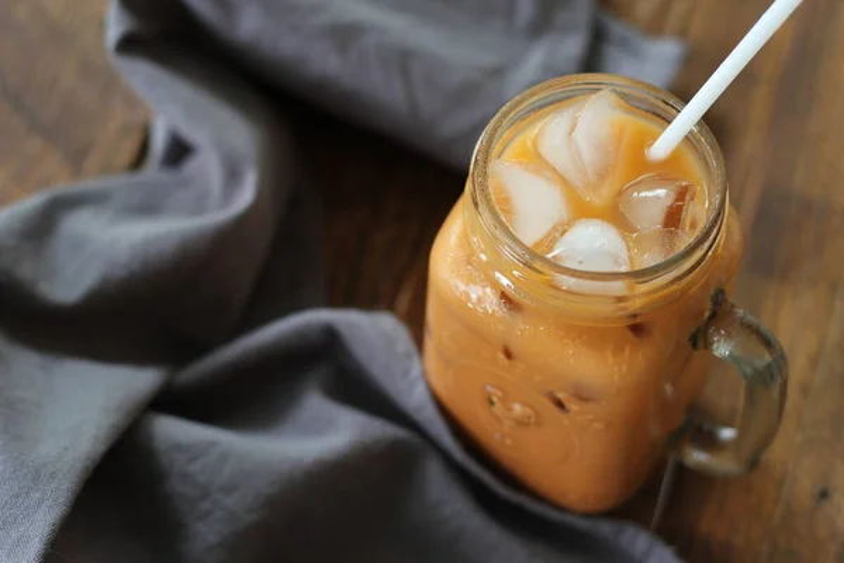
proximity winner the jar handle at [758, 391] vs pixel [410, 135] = The jar handle at [758, 391].
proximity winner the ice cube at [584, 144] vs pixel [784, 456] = The ice cube at [584, 144].
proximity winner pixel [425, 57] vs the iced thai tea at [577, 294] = The iced thai tea at [577, 294].
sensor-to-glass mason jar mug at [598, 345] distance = 0.413 m.
